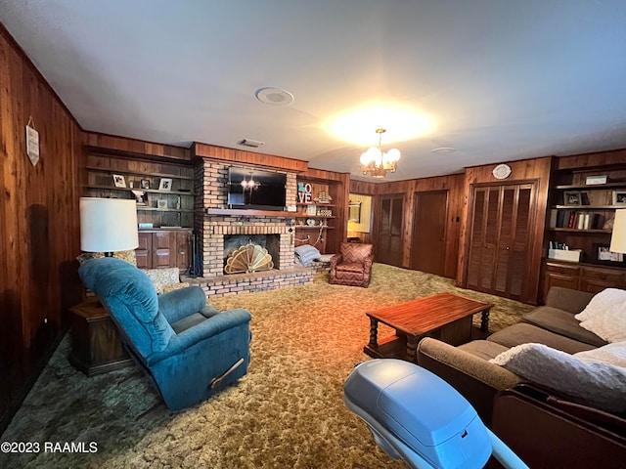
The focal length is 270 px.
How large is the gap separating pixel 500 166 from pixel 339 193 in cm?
309

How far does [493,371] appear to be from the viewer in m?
1.30

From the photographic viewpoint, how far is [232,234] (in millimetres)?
4531

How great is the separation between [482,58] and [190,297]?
2.77m

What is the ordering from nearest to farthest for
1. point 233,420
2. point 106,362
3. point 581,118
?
point 233,420 → point 106,362 → point 581,118

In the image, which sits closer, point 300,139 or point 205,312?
point 205,312

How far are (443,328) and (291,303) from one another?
6.70ft

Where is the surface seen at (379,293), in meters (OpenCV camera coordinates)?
(1.12, 1.00, 4.59)

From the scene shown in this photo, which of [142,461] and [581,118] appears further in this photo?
[581,118]

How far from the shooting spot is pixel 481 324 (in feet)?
10.2

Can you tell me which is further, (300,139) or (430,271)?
(430,271)

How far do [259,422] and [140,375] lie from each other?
110cm

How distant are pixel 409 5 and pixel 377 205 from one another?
6424 millimetres

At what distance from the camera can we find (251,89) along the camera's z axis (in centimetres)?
224

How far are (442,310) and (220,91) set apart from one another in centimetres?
292

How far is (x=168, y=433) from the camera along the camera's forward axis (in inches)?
62.7

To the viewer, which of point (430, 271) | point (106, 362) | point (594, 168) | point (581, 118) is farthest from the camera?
point (430, 271)

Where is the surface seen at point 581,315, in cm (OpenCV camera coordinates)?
(236, 71, 238)

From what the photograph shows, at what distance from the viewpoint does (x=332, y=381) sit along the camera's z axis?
2129 millimetres

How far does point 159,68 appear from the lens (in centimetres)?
196

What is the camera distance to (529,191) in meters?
4.26

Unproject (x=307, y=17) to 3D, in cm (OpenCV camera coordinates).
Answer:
(-3, -114, 142)

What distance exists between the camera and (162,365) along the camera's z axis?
5.24ft
